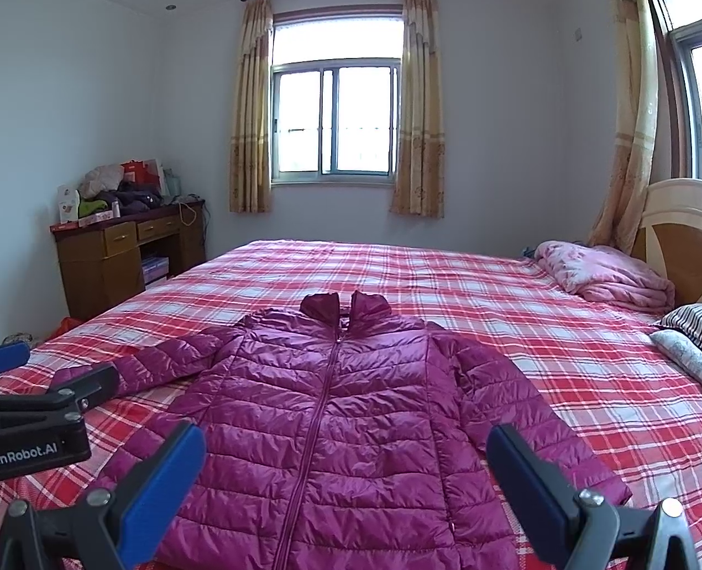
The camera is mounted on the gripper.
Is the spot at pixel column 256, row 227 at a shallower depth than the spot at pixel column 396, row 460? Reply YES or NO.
NO
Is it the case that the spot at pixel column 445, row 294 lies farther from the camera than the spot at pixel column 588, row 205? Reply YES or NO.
NO
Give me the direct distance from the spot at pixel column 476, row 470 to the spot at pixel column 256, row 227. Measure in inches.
99 inches
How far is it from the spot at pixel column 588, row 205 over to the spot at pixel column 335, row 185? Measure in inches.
69 inches
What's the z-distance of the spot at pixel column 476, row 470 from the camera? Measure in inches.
12 inches
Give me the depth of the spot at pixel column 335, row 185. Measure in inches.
95 inches
